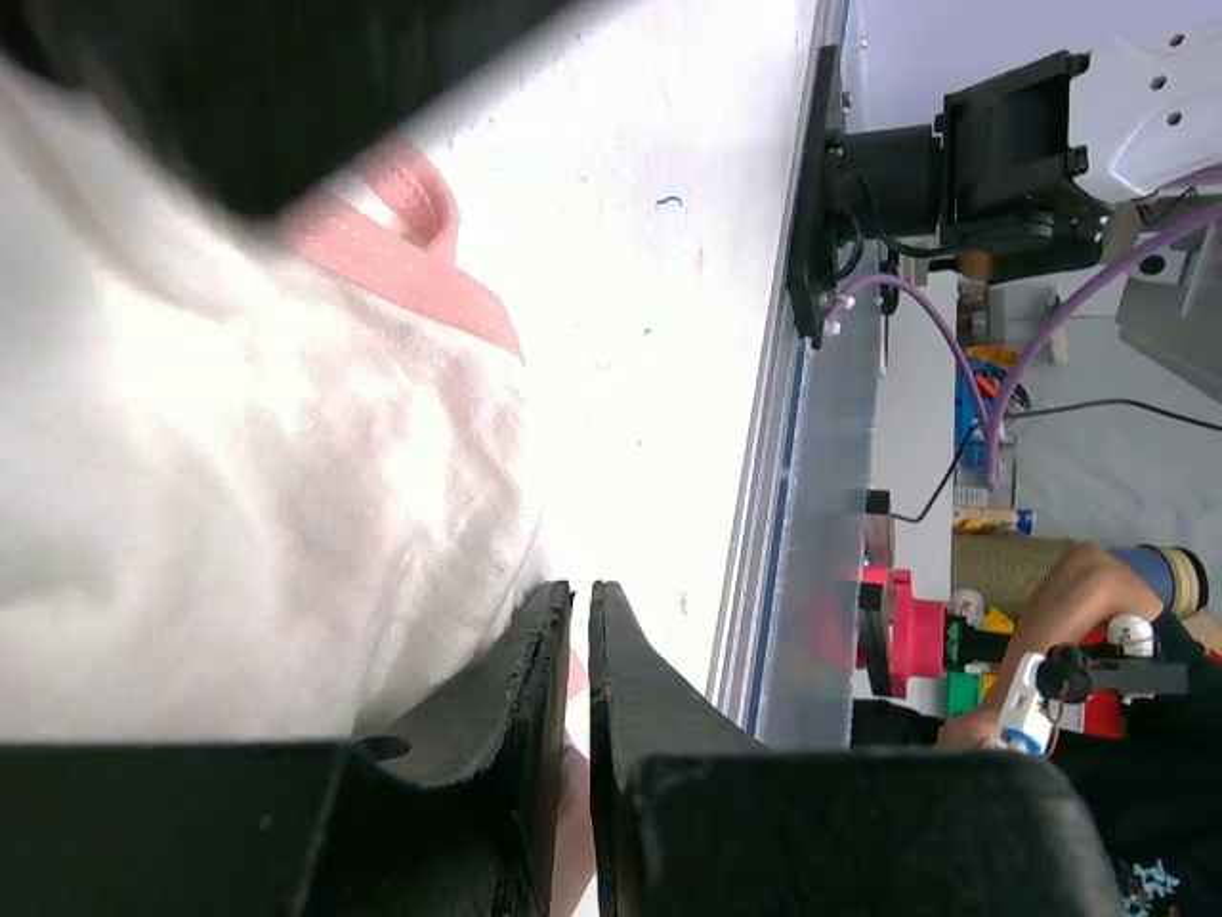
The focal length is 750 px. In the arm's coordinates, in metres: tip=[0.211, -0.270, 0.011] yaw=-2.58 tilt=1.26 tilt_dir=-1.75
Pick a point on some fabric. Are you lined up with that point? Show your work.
Fabric: at (270, 467)
Where the gripper would land if it went straight down: (534, 582)
Offset right in the picture ≈ -0.064 m
Offset up in the picture ≈ 0.027 m
Picture right, in the arm's axes = (cos(yaw), sin(yaw)) = (cos(-2.58), sin(-2.58)) = (-0.846, -0.533)
Picture up, in the arm's axes = (-sin(yaw), cos(yaw)) = (0.533, -0.846)
Move = offset right · picture right + offset up · picture up = -0.064 · (-0.846, -0.533) + 0.027 · (0.533, -0.846) = (0.069, 0.011) m
Goal = tip + move = (0.211, -0.270) + (0.069, 0.011) = (0.280, -0.259) m
Length of the move = √(0.069² + 0.011²) = 0.070 m
Lined up (within 0.02 m)? 0.070 ≥ 0.02, so no
